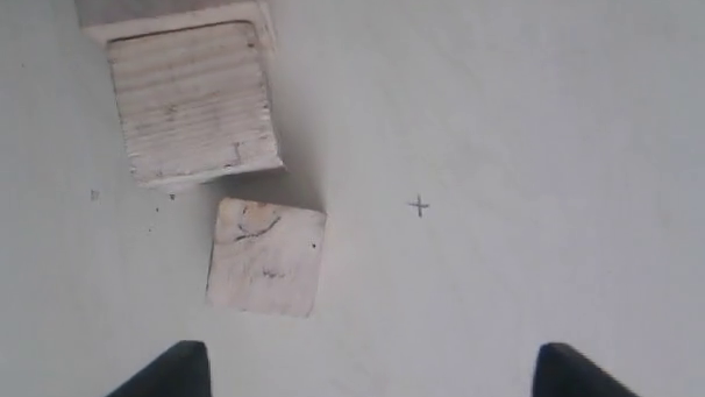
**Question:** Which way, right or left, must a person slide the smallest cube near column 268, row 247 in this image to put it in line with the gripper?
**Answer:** Right.

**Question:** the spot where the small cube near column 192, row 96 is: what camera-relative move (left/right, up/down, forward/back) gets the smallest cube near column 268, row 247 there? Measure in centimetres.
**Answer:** 2.4 cm left, 5.2 cm up and 0.9 cm back.

